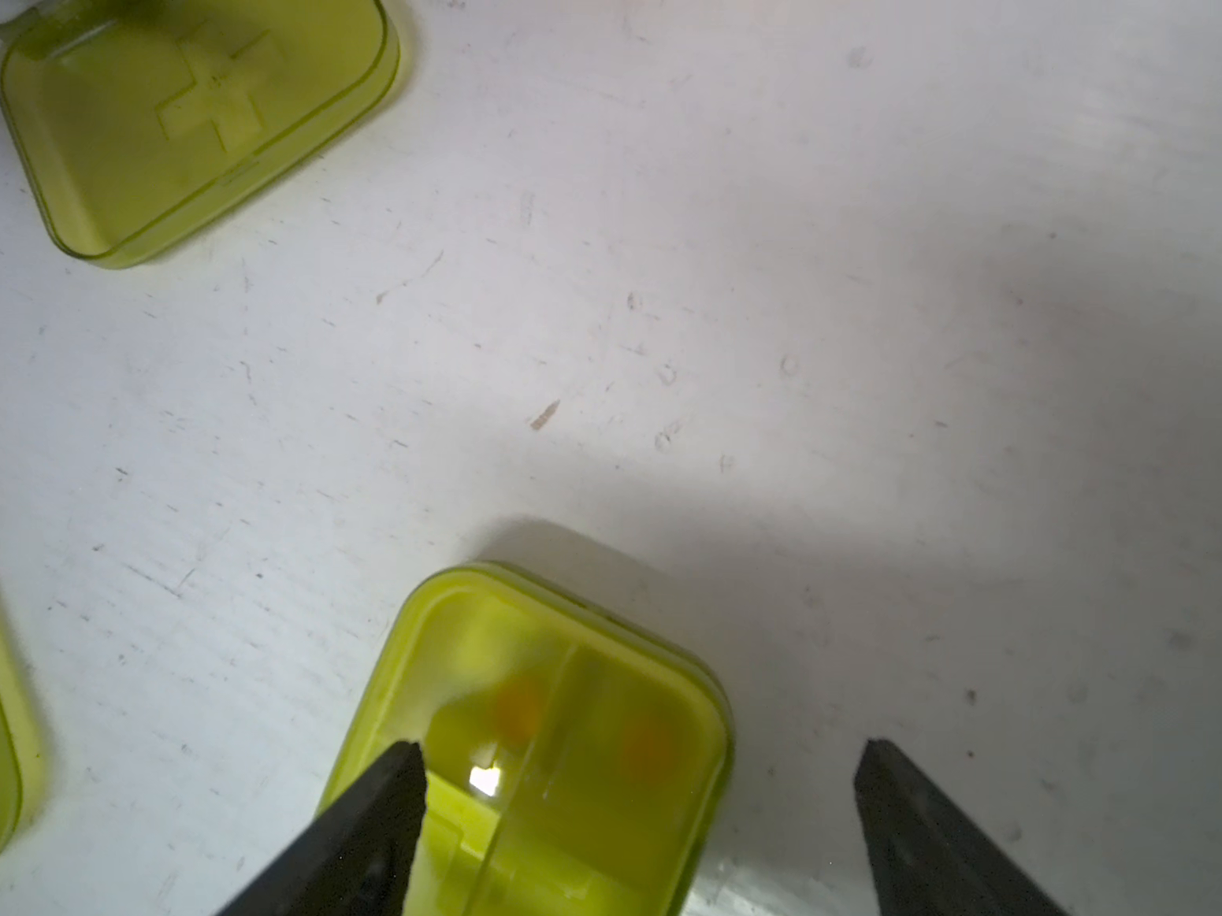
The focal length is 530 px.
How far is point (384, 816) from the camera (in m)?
0.080
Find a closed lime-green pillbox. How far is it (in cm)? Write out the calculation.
Location: (547, 762)
Endpoints: (354, 714), (697, 857)
Size in the image = sqrt((697 - 354)^2 + (857 - 714)^2) = 372 px
Actual size ≈ 7.1 cm
Depth = focal length * actual size / size in the image = 530 * 7.1 / 372 = 10.1 cm
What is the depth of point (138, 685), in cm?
12.8
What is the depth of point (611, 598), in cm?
11.8
